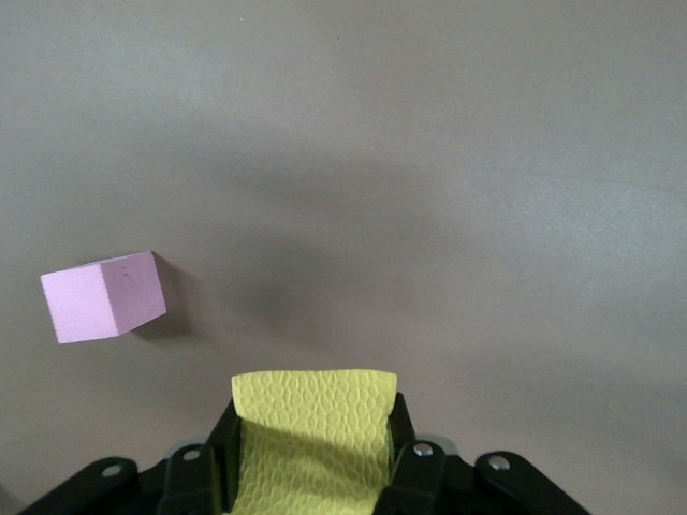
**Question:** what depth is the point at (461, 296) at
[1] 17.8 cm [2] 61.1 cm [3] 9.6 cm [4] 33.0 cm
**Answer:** 4

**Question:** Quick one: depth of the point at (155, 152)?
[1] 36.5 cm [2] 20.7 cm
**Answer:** 1

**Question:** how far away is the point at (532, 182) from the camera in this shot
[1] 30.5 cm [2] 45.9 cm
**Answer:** 1

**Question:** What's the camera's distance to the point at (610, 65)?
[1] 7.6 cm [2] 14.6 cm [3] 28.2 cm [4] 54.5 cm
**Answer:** 3

